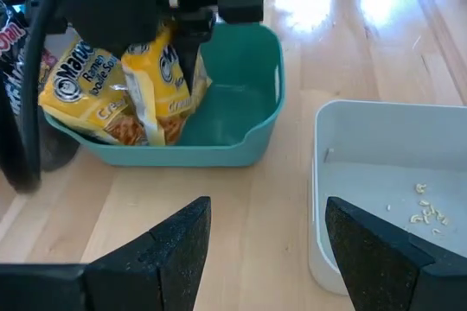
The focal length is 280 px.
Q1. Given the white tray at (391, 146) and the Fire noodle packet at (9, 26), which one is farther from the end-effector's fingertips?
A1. The Fire noodle packet.

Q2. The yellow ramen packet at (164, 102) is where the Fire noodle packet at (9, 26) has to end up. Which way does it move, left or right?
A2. Right.

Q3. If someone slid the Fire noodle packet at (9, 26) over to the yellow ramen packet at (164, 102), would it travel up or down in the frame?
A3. Down.

